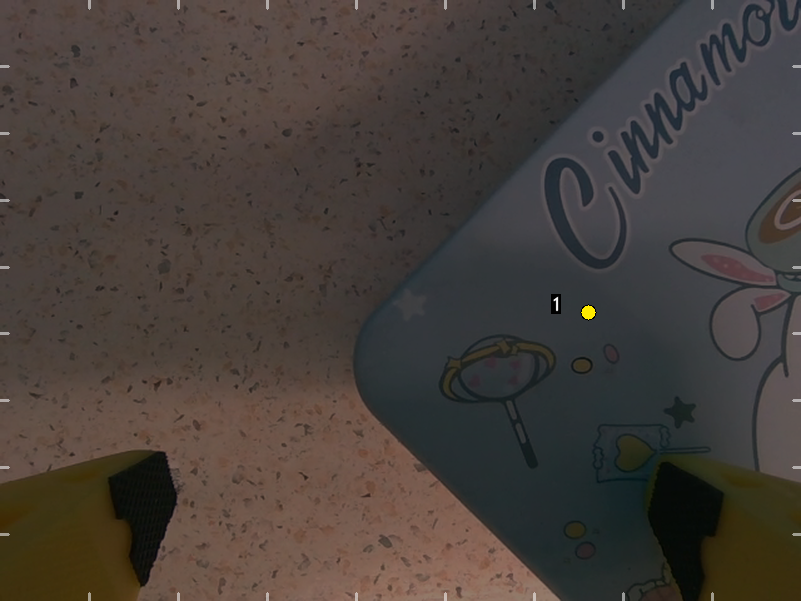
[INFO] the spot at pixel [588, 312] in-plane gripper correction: 3.5 centimetres right / 2.8 centimetres up.
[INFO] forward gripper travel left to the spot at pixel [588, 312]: 1.6 centimetres.
